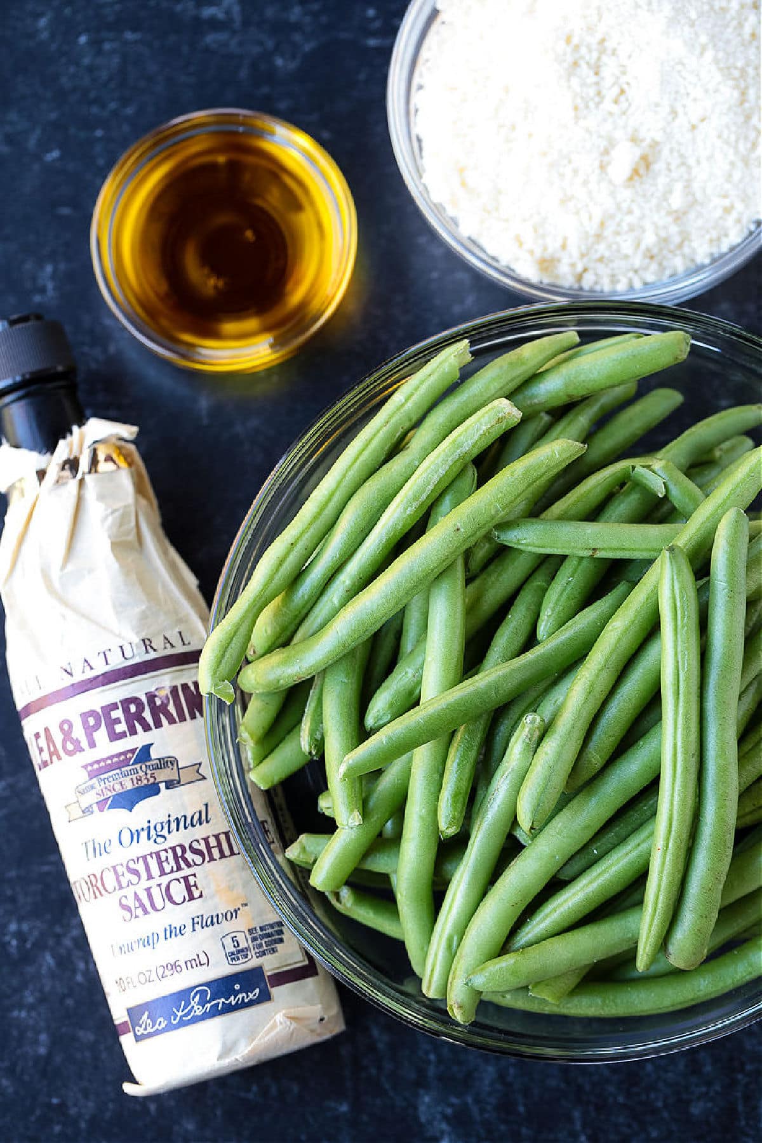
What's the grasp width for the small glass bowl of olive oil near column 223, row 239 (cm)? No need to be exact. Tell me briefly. It measures about 8 cm.
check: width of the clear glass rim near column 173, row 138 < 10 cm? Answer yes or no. Yes
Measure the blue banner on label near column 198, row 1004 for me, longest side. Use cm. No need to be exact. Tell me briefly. Roughly 4 cm at its longest.
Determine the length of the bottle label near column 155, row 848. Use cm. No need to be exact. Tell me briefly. It's 10 cm long.
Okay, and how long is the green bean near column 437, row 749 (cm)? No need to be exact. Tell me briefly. Roughly 12 cm at its longest.
